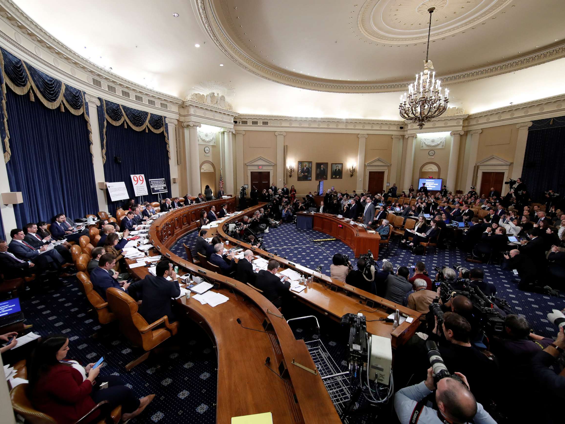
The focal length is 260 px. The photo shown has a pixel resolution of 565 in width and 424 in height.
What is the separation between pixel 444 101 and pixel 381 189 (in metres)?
11.0

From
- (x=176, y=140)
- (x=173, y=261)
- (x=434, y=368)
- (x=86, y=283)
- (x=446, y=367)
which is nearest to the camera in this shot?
(x=434, y=368)

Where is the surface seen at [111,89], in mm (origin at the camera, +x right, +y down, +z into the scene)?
(-6020, -4310, 9017)

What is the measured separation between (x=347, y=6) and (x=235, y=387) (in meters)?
9.03

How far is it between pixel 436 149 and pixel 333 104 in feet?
23.2

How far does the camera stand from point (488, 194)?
47.8ft

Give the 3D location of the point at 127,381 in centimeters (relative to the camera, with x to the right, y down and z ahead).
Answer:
(-179, 195, 295)

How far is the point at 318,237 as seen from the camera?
970cm

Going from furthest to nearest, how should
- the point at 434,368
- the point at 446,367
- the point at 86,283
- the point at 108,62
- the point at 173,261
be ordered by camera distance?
the point at 108,62 > the point at 173,261 > the point at 86,283 > the point at 446,367 > the point at 434,368

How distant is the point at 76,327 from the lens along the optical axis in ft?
12.5

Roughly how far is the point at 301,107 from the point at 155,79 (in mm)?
8219

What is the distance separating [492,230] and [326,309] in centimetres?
616

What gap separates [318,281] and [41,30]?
27.9ft

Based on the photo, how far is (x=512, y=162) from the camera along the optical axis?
13387mm

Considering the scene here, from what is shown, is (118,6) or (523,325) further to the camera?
(118,6)

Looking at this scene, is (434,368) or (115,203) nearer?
(434,368)

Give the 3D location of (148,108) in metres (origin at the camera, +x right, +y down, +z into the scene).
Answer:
(-5.57, -4.30, 10.68)

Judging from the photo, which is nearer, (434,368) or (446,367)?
(434,368)

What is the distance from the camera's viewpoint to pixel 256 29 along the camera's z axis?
325 inches

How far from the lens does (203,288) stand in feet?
11.9

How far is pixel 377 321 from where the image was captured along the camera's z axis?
3.09 m

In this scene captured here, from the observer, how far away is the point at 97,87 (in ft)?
27.5

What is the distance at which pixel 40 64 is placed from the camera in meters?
6.35
